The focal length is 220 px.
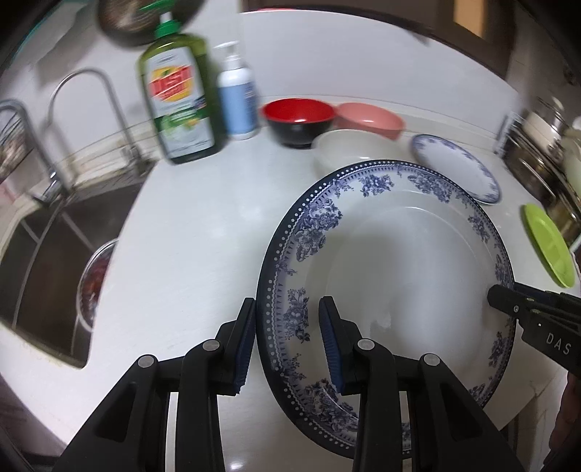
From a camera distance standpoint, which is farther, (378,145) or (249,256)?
(378,145)

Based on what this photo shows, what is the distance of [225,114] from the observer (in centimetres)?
29.3

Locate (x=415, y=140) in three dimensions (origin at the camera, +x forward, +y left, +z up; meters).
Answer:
(0.324, -0.232, 0.193)

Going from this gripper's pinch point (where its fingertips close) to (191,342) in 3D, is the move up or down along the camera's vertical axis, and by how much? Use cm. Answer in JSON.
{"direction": "down", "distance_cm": 4.2}

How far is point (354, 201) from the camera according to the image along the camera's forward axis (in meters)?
0.140

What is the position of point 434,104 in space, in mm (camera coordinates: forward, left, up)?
(324, -311, 302)

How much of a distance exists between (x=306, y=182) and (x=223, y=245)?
5.02 inches

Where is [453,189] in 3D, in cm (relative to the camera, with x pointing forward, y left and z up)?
(13.7, -13.2, 4.5)

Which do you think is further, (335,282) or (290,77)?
(290,77)

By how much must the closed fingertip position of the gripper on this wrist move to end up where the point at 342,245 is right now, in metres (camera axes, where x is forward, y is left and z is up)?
(0.002, -0.033, 0.036)

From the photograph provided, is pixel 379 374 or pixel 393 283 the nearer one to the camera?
pixel 379 374

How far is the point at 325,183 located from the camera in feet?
0.444

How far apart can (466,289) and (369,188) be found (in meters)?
0.110

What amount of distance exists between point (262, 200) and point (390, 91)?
0.337 m

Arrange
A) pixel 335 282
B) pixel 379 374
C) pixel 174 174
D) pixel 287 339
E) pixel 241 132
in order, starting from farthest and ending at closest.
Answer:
pixel 241 132 > pixel 174 174 > pixel 335 282 > pixel 287 339 > pixel 379 374

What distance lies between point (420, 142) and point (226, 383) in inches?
17.53

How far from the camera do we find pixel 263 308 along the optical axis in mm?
104

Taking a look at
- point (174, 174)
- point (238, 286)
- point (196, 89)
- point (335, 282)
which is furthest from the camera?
point (174, 174)

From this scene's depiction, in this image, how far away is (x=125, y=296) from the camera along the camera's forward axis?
177 millimetres

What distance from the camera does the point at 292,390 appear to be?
0.284 feet

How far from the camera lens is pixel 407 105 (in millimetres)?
336

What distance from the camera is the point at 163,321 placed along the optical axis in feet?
0.541

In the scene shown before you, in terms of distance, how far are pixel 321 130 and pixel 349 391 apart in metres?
0.289

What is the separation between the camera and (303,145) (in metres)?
0.319

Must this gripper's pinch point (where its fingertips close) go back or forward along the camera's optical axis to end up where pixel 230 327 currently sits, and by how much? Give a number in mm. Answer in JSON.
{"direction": "back", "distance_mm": 39}

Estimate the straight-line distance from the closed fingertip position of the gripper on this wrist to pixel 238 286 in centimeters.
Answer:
6.9

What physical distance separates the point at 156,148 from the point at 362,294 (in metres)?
0.430
